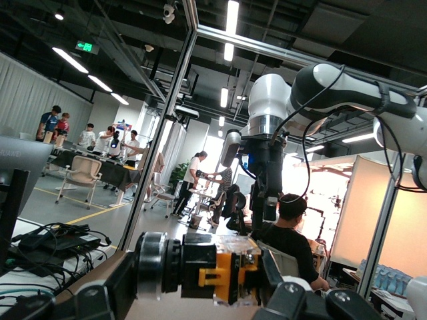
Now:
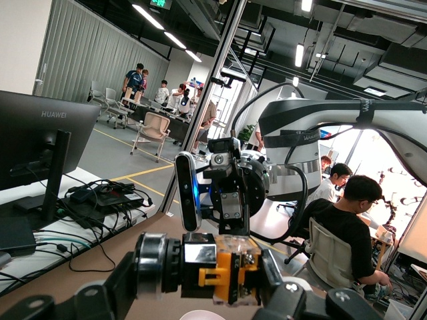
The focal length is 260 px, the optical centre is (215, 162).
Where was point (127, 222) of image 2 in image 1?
[87, 265]
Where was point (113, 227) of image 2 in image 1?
[75, 271]
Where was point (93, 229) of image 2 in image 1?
[54, 275]
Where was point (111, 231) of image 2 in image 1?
[73, 275]
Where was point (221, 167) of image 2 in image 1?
moved
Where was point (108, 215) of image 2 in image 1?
[65, 259]
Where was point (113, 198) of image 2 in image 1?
[67, 242]
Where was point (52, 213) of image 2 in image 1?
[2, 265]
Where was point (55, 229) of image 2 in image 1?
[7, 281]
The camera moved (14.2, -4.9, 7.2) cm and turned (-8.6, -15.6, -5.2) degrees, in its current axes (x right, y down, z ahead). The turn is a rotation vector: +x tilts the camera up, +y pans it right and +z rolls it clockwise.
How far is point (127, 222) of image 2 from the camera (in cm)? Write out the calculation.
Match in image 1: (87, 265)
Lens distortion: small
Without the rotation = (87, 265) rotated by (8.6, 15.6, 5.2) degrees = (164, 208)
Disparity in x = 164 - 127 = 37 px
Pixels from centre = 164 - 215 = -51 px
Depth = (focal length * move right - pixels from centre * move ahead) / disparity = (260 * 14.2 - (-51) * 7.2) / 37 = (3692 - (-367.2)) / 37 = 4059.2 / 37 = 109.7 cm
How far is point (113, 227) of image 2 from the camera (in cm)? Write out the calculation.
Match in image 1: (75, 271)
Lens distortion: small
Without the rotation = (75, 271) rotated by (8.6, 15.6, 5.2) degrees = (154, 211)
Disparity in x = 154 - 113 = 41 px
Pixels from centre = 154 - 215 = -61 px
Depth = (focal length * move right - pixels from centre * move ahead) / disparity = (260 * 14.2 - (-61) * 7.2) / 41 = (3692 - (-439.2)) / 41 = 4131.2 / 41 = 100.8 cm
